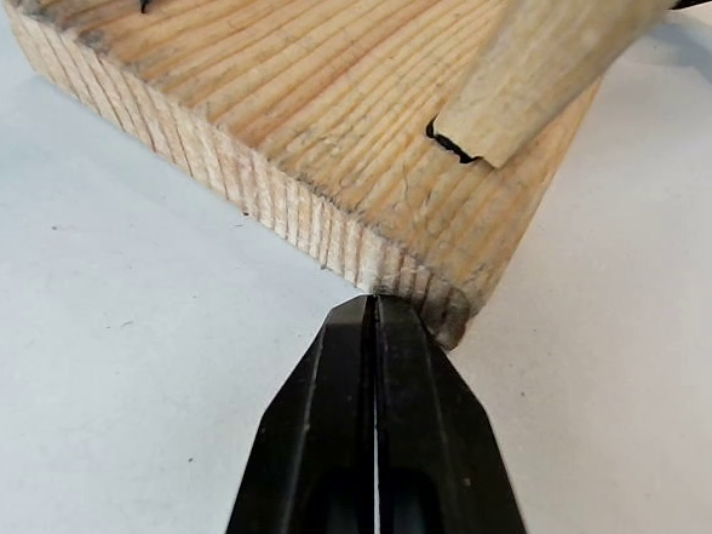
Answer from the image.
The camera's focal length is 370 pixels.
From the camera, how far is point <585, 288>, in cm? ~11.6 cm
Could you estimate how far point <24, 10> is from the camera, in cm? ~10.6 cm
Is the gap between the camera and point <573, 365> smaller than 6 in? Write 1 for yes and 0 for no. 1
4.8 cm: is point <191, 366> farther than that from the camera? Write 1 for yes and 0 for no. 1
